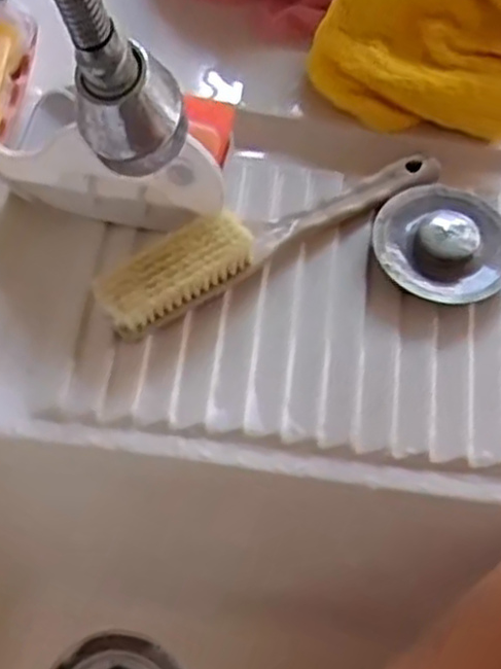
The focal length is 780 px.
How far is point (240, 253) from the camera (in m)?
0.45
